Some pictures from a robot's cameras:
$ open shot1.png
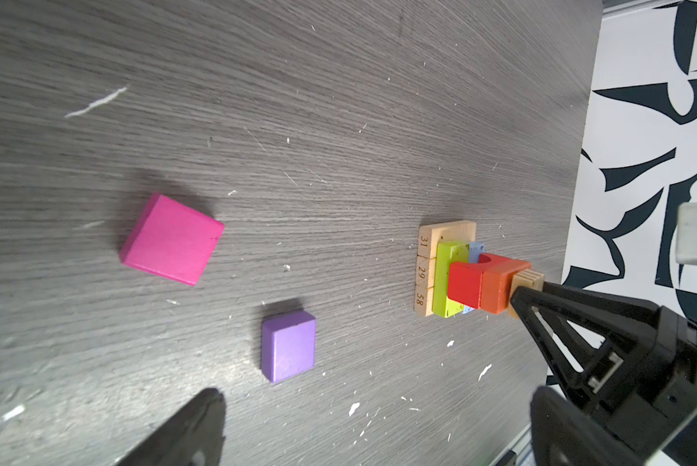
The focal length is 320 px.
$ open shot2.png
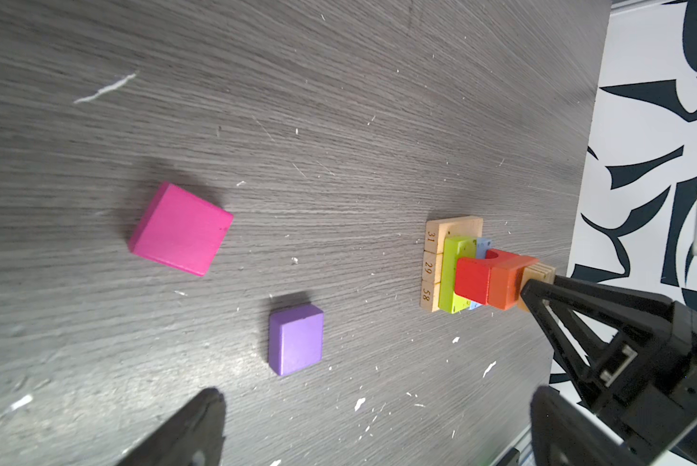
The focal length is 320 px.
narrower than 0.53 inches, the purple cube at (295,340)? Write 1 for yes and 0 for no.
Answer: 0
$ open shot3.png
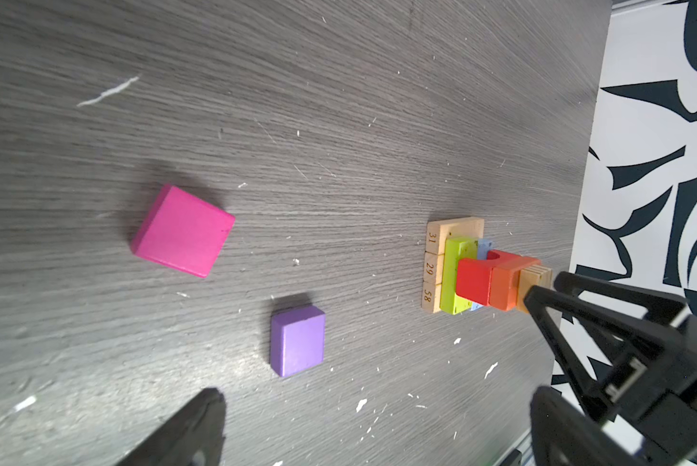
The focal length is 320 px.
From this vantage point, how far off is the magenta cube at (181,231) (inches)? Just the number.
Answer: 5.3
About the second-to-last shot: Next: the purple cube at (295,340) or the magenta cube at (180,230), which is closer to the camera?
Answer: magenta cube
